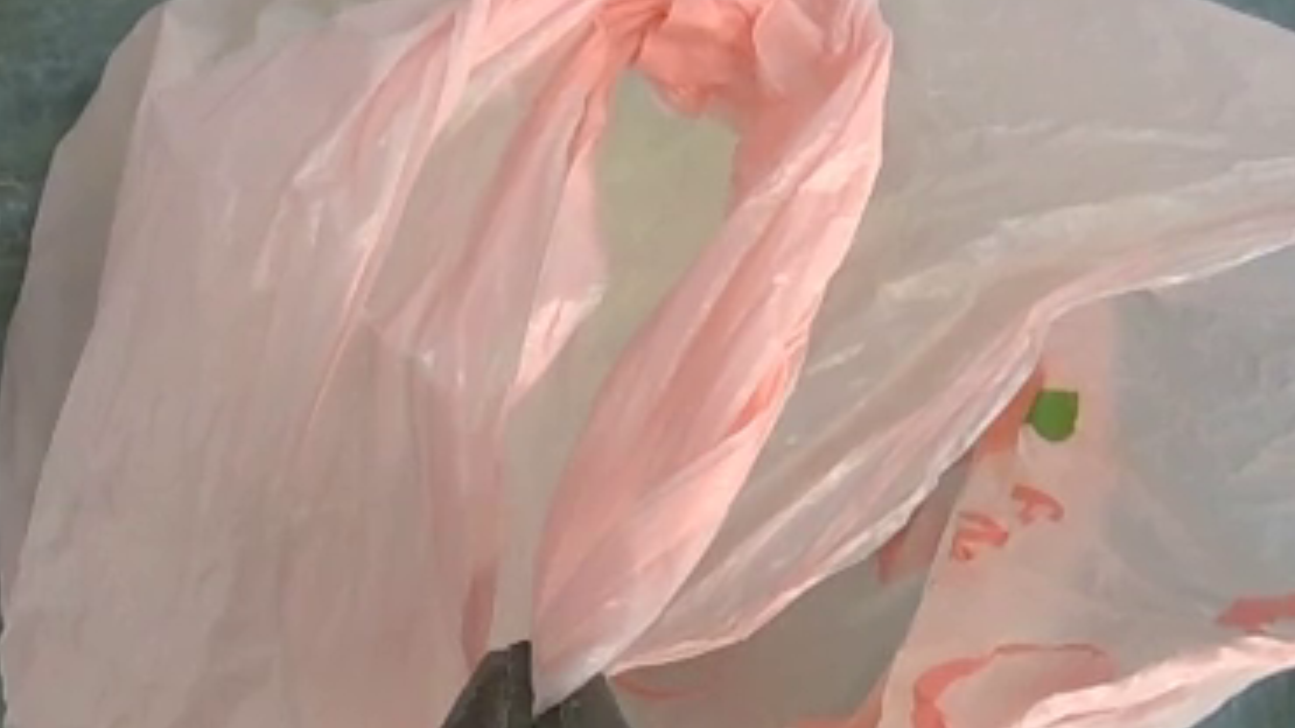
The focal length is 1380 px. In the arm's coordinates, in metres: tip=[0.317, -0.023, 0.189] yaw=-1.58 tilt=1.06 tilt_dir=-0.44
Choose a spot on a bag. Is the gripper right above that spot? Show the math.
Bag: at (792, 295)
Where the gripper would land: (426, 668)
Gap right in the picture: about 0.018 m
Gap up in the picture: about 0.040 m
Picture right, in the arm's axes = (cos(yaw), sin(yaw)) = (cos(-1.58), sin(-1.58)) = (-0.009, -1.000)
Picture up, in the arm's axes = (-sin(yaw), cos(yaw)) = (1.000, -0.009)
Move = gap right * picture right + gap up * picture up = 0.018 * (-0.009, -1.000) + 0.040 * (1.000, -0.009) = (0.040, -0.018) m
New position = tip + move = (0.317, -0.023) + (0.040, -0.018) = (0.357, -0.041) m
Length of the move = sqrt(0.040^2 + (-0.018)^2) = 0.044 m
Lined up (within 0.02 m)? 0.044 >= 0.02, so no
